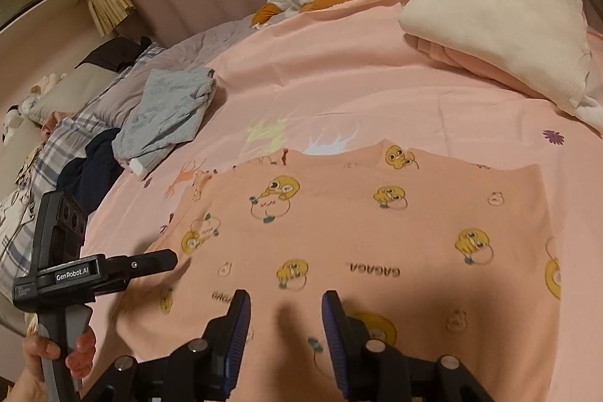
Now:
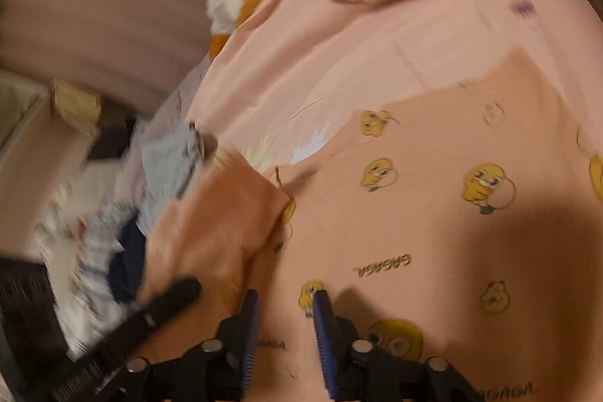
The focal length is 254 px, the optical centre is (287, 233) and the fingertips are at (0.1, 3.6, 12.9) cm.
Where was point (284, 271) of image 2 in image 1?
[269, 241]
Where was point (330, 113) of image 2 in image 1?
[358, 129]
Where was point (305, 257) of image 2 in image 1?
[296, 236]
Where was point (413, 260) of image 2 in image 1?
[402, 275]
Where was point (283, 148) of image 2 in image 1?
[300, 136]
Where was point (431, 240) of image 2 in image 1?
[420, 266]
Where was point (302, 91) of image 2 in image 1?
[337, 97]
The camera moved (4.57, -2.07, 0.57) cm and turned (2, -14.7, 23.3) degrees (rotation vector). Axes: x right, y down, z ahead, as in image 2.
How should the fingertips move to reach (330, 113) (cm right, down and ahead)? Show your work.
Match in image 1: (358, 129)
Lens distortion: small
Without the rotation = (358, 129) rotated by (-2, 14.7, -23.3) degrees = (380, 96)
Parallax in x = 380 - 330 = 50 px
Pixels from centre = 380 - 287 = 93 px
Depth = (focal length * move right - pixels from centre * move ahead) / parallax = (254 * 4.57 - 93 * 0.57) / 50 = (1160.78 - 53.01) / 50 = 1107.77 / 50 = 22.2 cm
Right of the camera ≈ 4.1 cm
Down from the camera ≈ -11.6 cm
From the fingertips = (right, down, depth) - fingertips = (4.1, -11.6, 22.2) - (0.1, 3.6, 12.9) = (4.0, -15.2, 9.3) cm
Between the fingers? no
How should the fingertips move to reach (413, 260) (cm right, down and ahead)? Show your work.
Match in image 1: (402, 275)
Lens distortion: noticeable, but triangulation still works here
Without the rotation = (402, 275) rotated by (-2, 14.7, -23.3) degrees = (503, 220)
Parallax in x = 503 - 413 = 90 px
Pixels from centre = 503 - 287 = 216 px
Depth = (focal length * move right - pixels from centre * move ahead) / parallax = (254 * 4.57 - 216 * 0.57) / 90 = (1160.78 - 123.12) / 90 = 1037.66 / 90 = 11.5 cm
Right of the camera ≈ 6.3 cm
Down from the camera ≈ 1.3 cm
From the fingertips = (right, down, depth) - fingertips = (6.3, 1.3, 11.5) - (0.1, 3.6, 12.9) = (6.2, -2.3, -1.4) cm
Between the fingers? no
